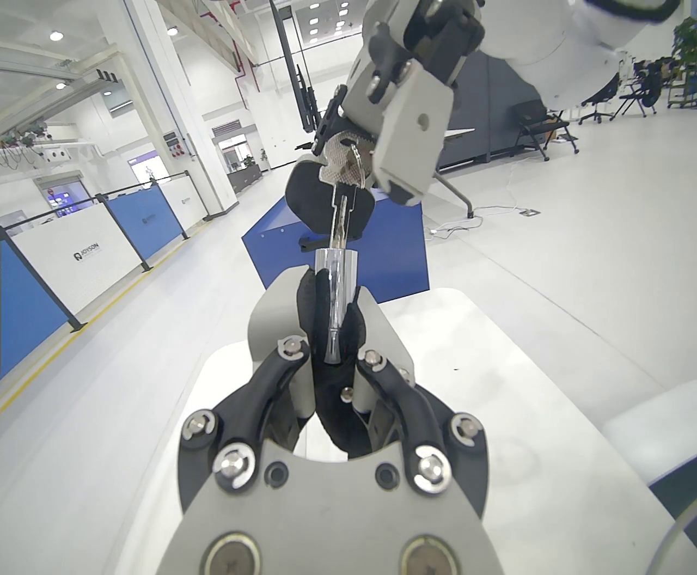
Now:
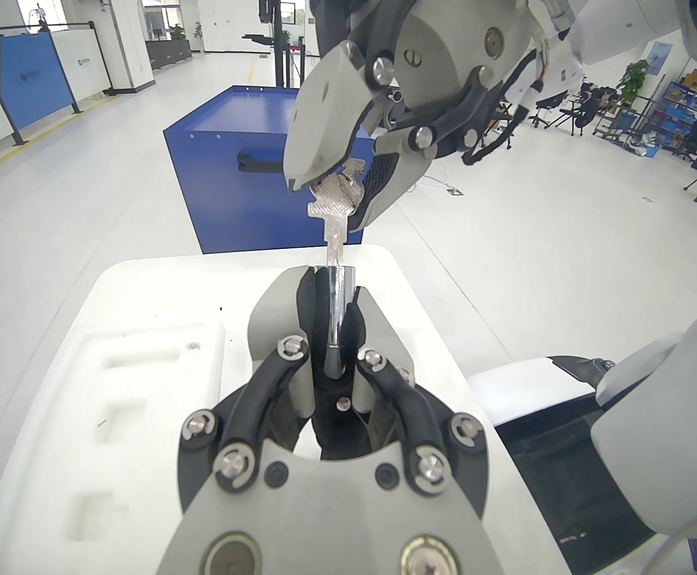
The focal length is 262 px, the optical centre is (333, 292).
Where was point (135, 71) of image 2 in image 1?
[223, 198]
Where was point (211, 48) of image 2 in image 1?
[275, 165]
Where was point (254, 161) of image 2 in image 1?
[312, 241]
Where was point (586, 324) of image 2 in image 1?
out of view
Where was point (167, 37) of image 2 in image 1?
[242, 166]
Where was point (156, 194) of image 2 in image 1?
[248, 287]
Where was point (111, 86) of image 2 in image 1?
[208, 213]
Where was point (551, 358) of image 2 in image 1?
out of view
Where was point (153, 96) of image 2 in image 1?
[239, 213]
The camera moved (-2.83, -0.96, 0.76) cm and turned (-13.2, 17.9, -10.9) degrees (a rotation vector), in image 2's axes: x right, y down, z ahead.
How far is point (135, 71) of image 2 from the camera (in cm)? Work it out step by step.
In image 1: (223, 198)
Lens distortion: too large to triangulate
Depth ≈ 429.6 cm
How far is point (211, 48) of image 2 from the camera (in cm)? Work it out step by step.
In image 1: (275, 165)
Lens distortion: too large to triangulate
Depth ≈ 534.7 cm
